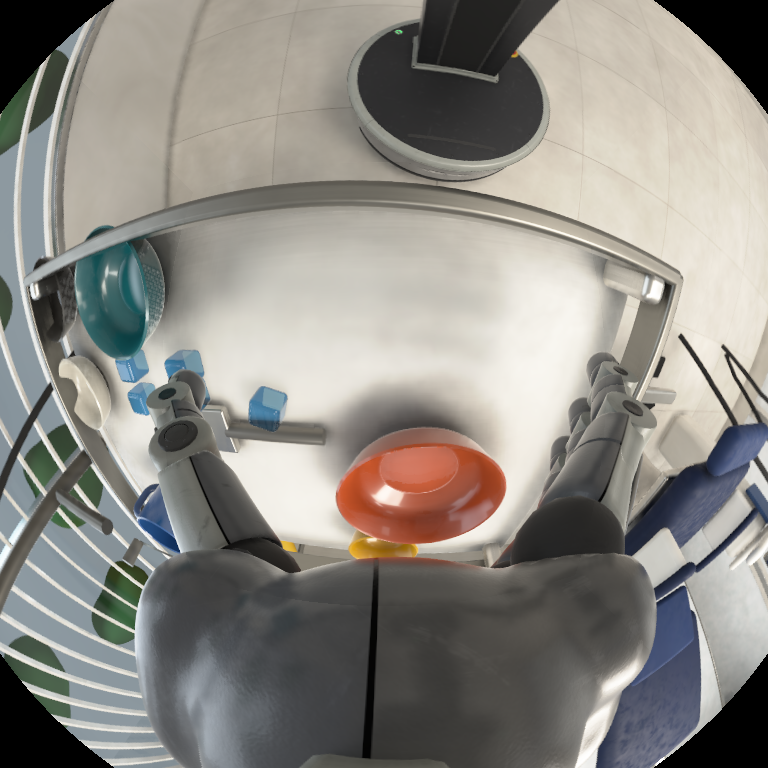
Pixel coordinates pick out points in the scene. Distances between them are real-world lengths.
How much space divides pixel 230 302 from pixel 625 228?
147.5 centimetres

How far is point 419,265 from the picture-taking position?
0.583 feet

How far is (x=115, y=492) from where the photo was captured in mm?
283

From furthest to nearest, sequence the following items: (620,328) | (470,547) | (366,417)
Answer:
(620,328) → (470,547) → (366,417)

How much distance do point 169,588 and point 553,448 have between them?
0.632 ft

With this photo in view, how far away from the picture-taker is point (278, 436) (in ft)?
0.785

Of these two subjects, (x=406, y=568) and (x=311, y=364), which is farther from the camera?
(x=311, y=364)

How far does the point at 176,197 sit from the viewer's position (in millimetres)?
792

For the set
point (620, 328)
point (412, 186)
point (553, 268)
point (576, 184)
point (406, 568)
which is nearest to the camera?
point (406, 568)

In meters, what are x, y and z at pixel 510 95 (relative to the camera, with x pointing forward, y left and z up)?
(0.438, -0.358, 0.816)

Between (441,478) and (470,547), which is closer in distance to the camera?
(441,478)

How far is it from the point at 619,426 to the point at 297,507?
1.128ft

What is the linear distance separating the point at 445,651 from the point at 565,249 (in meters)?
0.230

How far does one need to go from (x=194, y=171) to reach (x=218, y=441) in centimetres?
122.3

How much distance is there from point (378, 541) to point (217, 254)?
14.44 inches

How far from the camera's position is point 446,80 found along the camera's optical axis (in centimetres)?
43.6

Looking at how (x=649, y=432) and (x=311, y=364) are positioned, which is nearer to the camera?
(x=649, y=432)

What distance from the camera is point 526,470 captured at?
0.907ft

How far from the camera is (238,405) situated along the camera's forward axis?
242mm

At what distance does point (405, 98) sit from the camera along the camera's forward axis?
478mm

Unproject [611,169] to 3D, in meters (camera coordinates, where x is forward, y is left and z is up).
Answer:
(0.666, -0.966, 0.910)

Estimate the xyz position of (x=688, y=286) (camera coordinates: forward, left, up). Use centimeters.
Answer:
(85.2, -172.3, 55.2)

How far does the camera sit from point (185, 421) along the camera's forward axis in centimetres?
9.2
